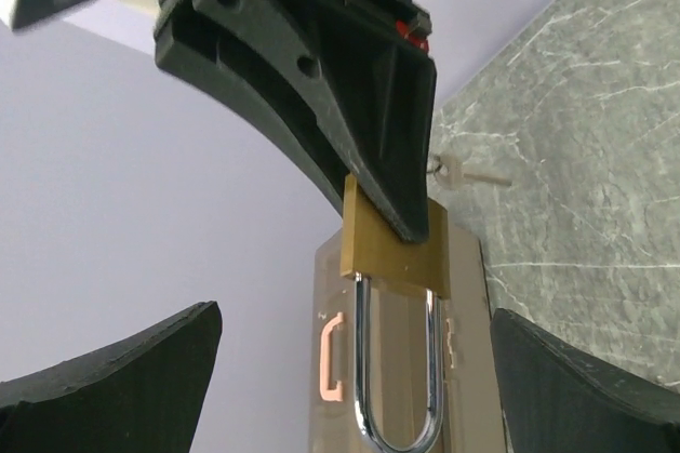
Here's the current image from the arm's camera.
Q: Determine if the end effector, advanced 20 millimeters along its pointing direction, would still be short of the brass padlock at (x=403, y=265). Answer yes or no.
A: Yes.
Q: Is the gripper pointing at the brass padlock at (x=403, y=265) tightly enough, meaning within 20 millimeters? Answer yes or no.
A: No.
